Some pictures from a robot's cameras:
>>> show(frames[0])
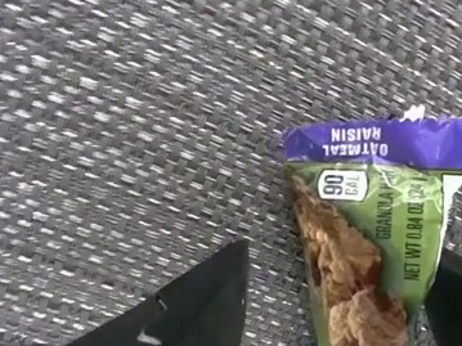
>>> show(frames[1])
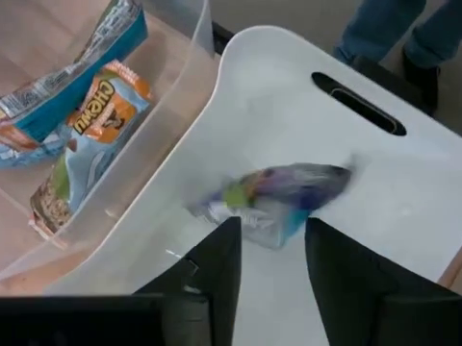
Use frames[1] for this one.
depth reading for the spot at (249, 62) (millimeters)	170
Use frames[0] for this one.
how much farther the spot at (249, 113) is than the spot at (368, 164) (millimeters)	21
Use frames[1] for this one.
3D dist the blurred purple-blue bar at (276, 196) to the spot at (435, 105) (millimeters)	1040
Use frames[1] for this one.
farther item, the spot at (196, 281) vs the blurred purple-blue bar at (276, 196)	blurred purple-blue bar at (276, 196)
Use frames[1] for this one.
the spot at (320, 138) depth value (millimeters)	218
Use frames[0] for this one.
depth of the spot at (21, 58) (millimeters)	100
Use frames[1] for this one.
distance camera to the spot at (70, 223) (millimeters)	176
